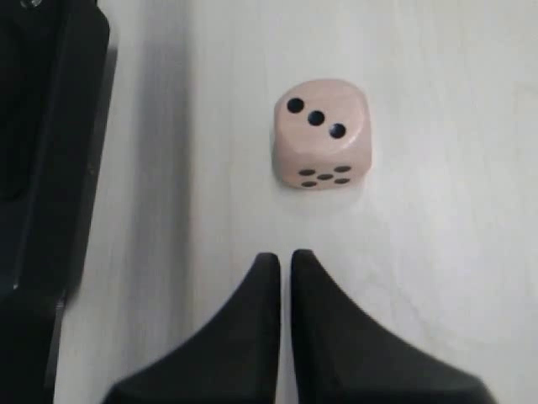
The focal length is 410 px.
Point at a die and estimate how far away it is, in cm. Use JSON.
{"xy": [322, 117], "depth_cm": 13.3}
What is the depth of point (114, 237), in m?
0.16
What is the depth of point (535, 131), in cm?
14.9
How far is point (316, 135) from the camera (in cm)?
12.9
